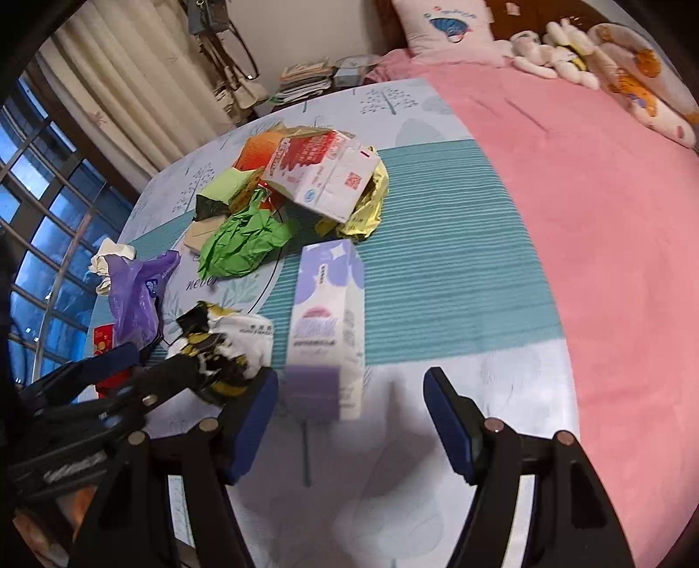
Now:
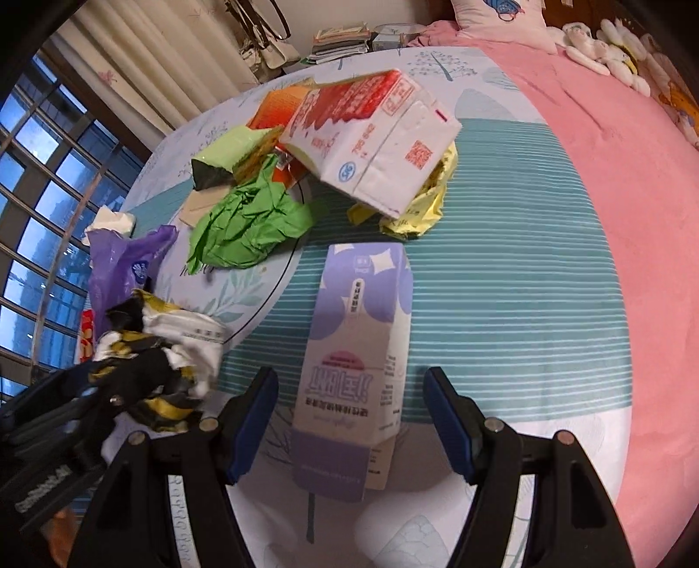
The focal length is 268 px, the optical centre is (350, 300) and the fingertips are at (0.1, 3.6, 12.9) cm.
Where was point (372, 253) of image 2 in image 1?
[331, 247]
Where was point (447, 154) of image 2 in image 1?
[377, 177]
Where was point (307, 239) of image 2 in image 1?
[288, 248]
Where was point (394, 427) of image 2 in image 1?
[360, 365]
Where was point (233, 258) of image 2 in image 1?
[234, 268]
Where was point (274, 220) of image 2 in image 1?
[263, 236]
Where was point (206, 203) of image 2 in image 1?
[207, 230]
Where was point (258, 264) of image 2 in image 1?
[252, 272]
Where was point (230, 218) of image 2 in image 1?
[231, 237]
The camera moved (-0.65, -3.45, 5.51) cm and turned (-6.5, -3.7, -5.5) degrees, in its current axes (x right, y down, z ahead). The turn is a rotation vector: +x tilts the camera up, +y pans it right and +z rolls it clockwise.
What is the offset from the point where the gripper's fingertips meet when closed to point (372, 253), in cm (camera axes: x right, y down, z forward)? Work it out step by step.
Same point in image 1: (331, 247)
Lens distortion: small
With the camera's turn undone = (331, 247) rotated by (6.5, 3.7, 5.5) degrees = (355, 214)
Disparity in y = 214 - 253 = -39 px
Pixels from centre = 214 - 300 = -86 px
Depth = (focal length * move down - pixels from centre * move ahead) / disparity = (268 * (-3.45) - (-86) * 5.51) / (-39) = (-924.6 - (-473.86)) / (-39) = -450.74 / (-39) = 11.6 cm
Right of the camera = (x - centre x) * depth / focal length = (372 - 350) * 11.6 / 268 = 1.0 cm
Down from the camera = (y - centre y) * depth / focal length = (253 - 300) * 11.6 / 268 = -2.0 cm
From the fingertips = (right, down, depth) - fingertips = (1.0, -2.0, 11.6) - (0.1, 3.6, 12.9) = (0.9, -5.6, -1.3) cm
Is that point where the fingertips would close? no
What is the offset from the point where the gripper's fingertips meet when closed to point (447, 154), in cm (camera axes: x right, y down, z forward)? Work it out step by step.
Same point in image 1: (377, 177)
Lens distortion: too large to triangulate
Estimated depth ~ 11.3 cm
Right of the camera ~ 4.8 cm
Down from the camera ~ -7.3 cm
From the fingertips = (right, down, depth) - fingertips = (4.8, -7.3, 11.3) - (0.1, 3.6, 12.9) = (4.7, -10.9, -1.6) cm
Is that point where the fingertips would close? no
